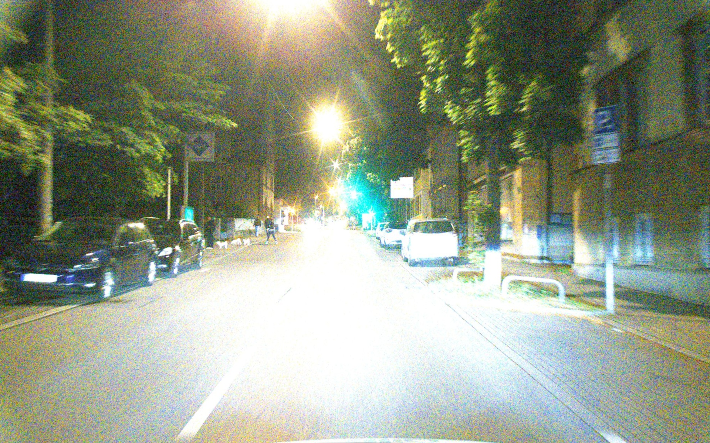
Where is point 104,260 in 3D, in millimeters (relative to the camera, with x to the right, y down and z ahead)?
(-4706, 739, 10945)

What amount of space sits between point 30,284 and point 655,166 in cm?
1191

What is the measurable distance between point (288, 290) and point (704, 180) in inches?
329

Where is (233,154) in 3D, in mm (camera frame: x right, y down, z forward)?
(-13304, -6320, 62535)

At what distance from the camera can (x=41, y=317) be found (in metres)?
9.00

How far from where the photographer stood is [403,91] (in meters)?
40.5

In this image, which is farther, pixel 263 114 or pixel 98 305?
pixel 263 114

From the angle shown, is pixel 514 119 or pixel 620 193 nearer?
pixel 514 119

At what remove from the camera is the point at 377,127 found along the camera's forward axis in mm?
38265

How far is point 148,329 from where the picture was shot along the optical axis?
8.28m

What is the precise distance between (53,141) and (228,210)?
1364 inches

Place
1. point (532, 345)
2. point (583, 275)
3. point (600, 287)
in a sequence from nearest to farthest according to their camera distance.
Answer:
point (532, 345) → point (600, 287) → point (583, 275)

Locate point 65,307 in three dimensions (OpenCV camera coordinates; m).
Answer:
(-4.95, 1.43, 10.00)

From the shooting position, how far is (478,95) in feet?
39.9

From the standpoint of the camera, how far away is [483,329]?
8417 mm

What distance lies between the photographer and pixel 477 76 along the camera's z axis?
12510mm

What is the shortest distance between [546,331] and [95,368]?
5732 millimetres

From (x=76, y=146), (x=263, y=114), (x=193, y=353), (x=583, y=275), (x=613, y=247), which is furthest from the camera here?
(x=263, y=114)

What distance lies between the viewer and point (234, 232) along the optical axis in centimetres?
4562

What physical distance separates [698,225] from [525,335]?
4688mm

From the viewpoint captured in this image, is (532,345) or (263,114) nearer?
(532,345)

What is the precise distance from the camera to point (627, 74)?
13.1 m

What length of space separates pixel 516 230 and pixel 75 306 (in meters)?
15.7
